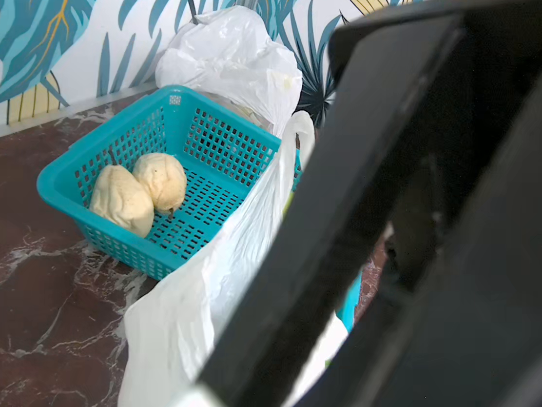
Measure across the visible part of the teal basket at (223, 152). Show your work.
Physical span ≈ 24.6 cm
Edges: (93, 245), (212, 101)
Span in pixels = √((212 - 93)² + (245 - 101)²) = 187 px
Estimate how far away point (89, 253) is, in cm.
39.7
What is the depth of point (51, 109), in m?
0.532
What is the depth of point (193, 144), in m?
0.541
